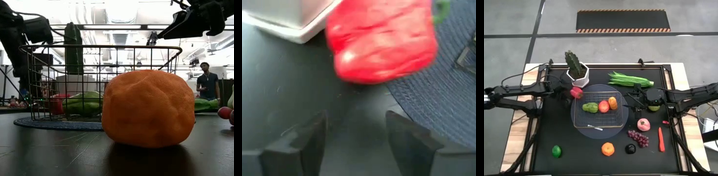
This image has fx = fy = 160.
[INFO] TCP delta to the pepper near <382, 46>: right by 1.4 cm; up by 4.7 cm; forward by 0.2 cm
